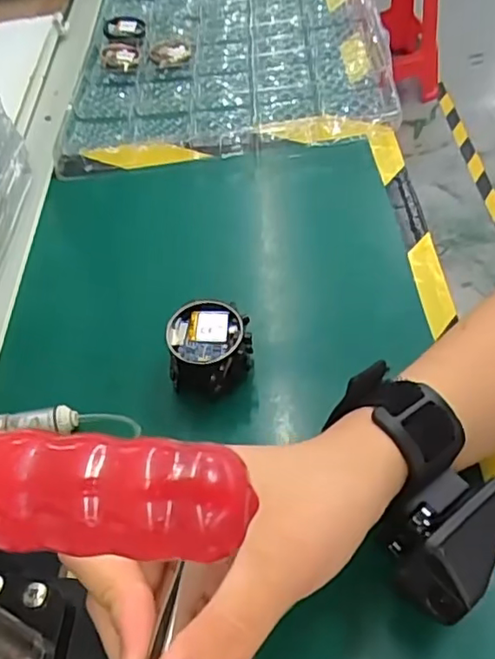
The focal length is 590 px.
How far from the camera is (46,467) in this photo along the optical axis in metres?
0.087

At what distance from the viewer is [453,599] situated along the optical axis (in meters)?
0.221

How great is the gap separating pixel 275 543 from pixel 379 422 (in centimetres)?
7.5

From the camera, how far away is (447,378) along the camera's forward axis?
26.5 cm

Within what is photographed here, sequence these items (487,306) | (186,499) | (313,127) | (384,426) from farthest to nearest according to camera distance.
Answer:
1. (313,127)
2. (487,306)
3. (384,426)
4. (186,499)

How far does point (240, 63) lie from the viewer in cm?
62.3

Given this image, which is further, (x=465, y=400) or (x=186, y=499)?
(x=465, y=400)

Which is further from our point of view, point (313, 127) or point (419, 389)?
point (313, 127)

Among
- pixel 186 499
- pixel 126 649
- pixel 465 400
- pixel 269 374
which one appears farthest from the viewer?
pixel 269 374

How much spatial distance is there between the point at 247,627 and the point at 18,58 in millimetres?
644

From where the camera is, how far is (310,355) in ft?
1.926

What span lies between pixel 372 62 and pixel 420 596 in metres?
0.514

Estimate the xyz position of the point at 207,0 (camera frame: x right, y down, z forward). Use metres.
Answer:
(-0.049, -0.396, 0.723)

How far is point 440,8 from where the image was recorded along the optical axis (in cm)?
174.8

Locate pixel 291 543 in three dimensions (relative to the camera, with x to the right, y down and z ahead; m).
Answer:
(0.014, 0.068, 0.185)

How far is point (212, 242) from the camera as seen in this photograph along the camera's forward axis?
1.798 ft

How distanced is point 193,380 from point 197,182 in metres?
0.230

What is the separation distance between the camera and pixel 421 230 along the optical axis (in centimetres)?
44.1

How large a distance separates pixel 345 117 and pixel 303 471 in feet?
1.310

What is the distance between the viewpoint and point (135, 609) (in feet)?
0.563

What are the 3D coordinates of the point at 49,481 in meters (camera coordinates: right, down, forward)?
(-0.030, 0.023, 0.086)

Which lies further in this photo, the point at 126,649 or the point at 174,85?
the point at 174,85

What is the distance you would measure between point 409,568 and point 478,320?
0.425 feet
